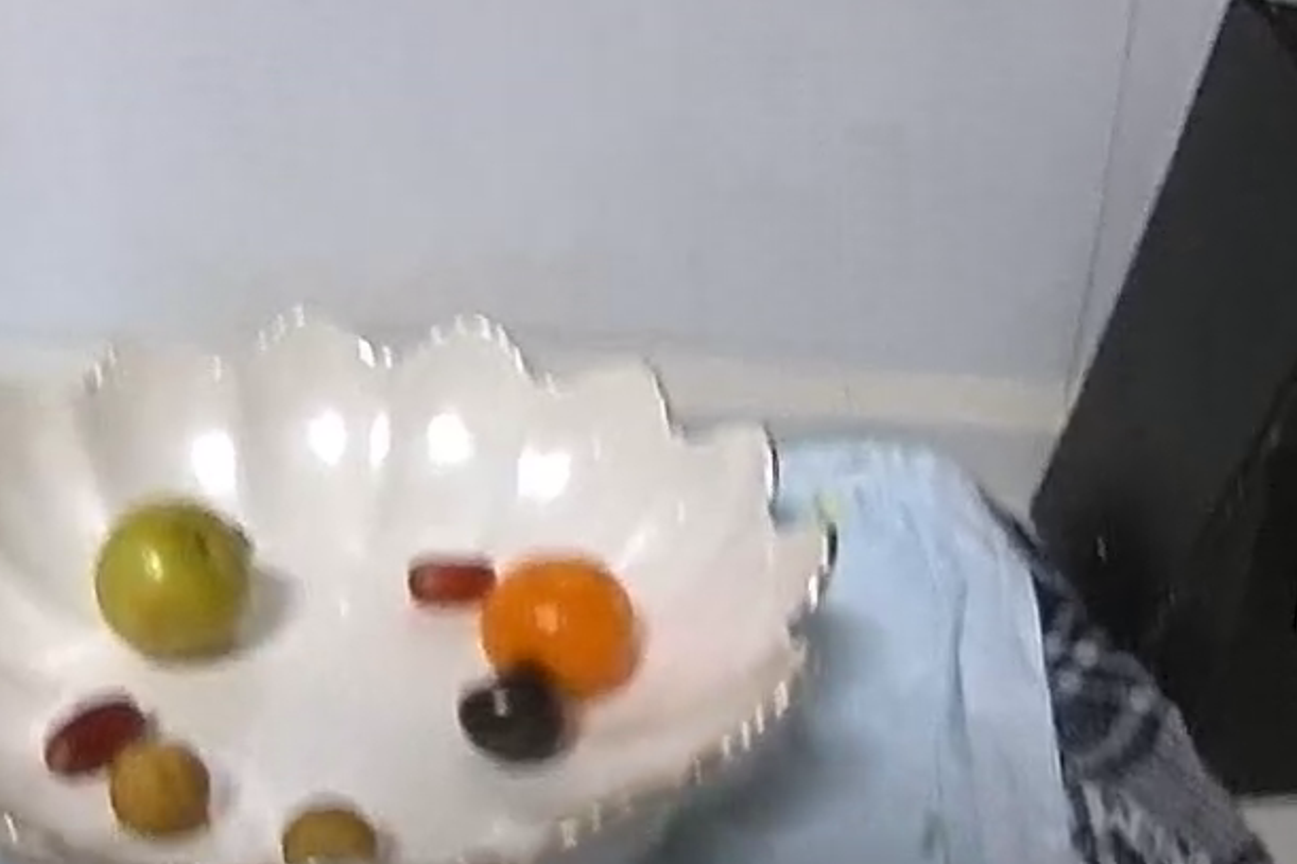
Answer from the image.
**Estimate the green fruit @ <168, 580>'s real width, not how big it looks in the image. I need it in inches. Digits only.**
1.9

